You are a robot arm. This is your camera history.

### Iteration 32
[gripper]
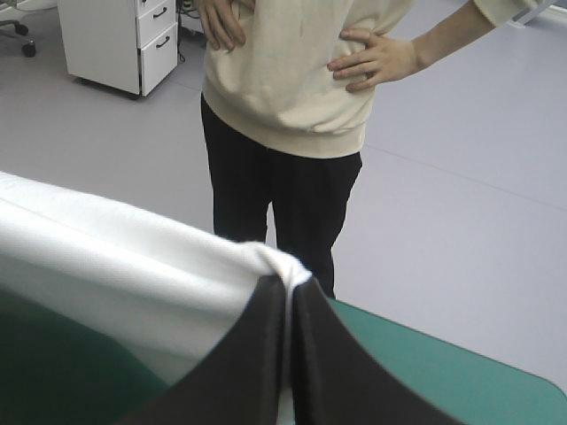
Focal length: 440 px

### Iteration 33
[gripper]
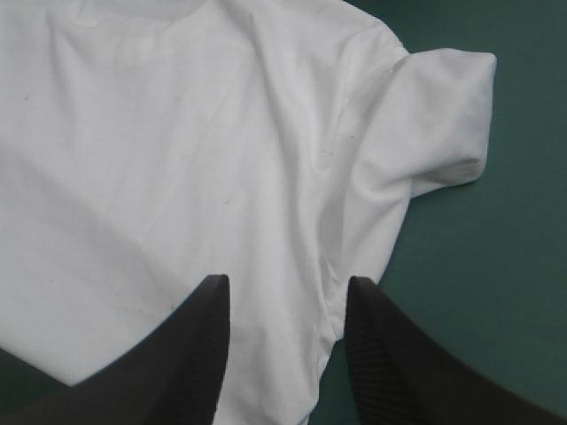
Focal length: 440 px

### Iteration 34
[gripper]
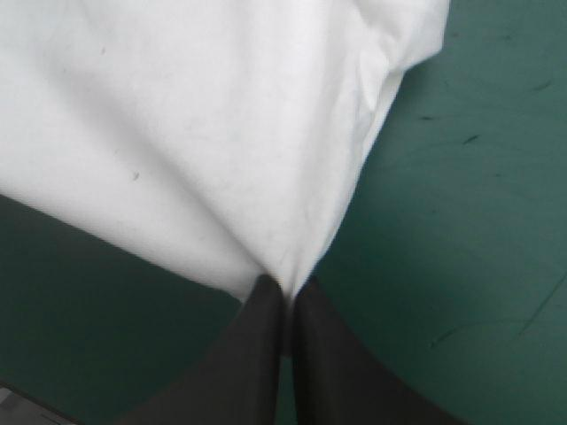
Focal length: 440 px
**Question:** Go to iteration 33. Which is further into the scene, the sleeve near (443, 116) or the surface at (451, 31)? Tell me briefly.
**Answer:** The surface at (451, 31), I'd say.

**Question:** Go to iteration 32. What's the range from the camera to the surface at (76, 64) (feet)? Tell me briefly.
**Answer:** Depth: 7.0 feet.

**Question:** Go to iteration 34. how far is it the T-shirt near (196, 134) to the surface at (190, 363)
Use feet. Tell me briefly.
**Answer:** About 0.3 feet apart.

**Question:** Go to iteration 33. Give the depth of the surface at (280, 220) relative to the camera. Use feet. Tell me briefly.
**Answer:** About 1.0 feet from the camera.

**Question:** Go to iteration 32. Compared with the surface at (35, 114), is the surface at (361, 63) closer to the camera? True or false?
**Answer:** True

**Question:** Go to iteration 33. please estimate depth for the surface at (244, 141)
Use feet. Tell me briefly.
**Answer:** 1.1 feet from the camera.

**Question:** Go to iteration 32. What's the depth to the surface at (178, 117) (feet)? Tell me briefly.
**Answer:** Depth: 7.0 feet.

